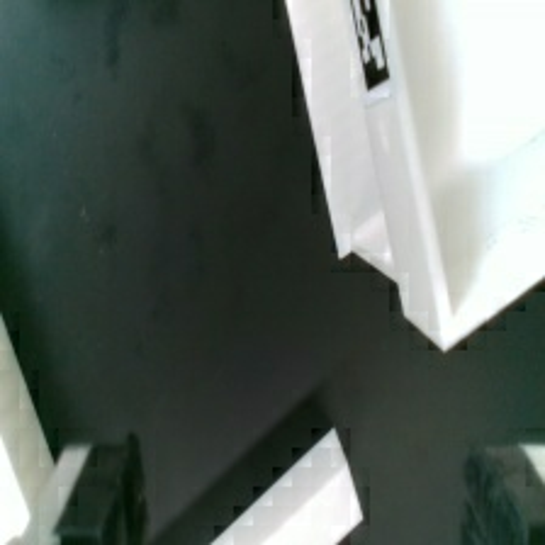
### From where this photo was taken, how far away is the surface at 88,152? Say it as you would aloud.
twenty-one centimetres

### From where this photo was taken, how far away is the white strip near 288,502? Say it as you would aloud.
twenty-two centimetres

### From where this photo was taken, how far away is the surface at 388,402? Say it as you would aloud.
twenty-four centimetres

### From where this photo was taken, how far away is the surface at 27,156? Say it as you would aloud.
twenty-one centimetres

